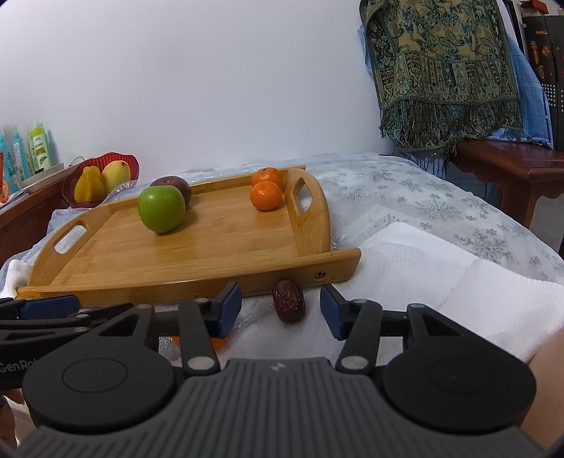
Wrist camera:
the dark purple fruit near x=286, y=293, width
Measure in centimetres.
2.0
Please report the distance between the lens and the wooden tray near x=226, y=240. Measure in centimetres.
26.1
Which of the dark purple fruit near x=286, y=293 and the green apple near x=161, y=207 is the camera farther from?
green apple
